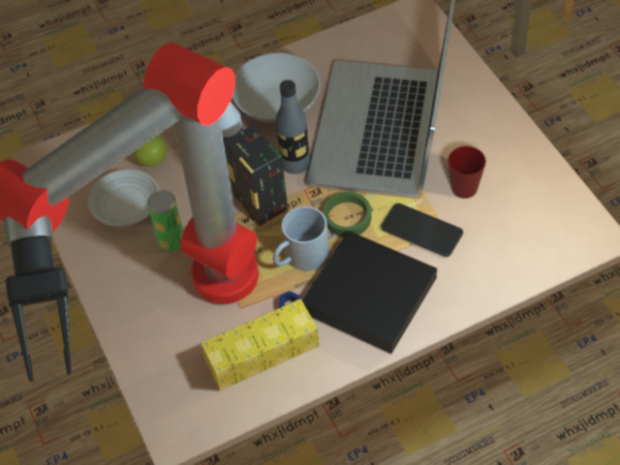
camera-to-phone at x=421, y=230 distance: 2.25 metres
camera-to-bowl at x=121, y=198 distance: 2.35 metres
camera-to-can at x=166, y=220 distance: 2.18 metres
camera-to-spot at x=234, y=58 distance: 3.78 metres
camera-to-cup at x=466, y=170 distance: 2.31 metres
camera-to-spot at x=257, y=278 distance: 2.20 metres
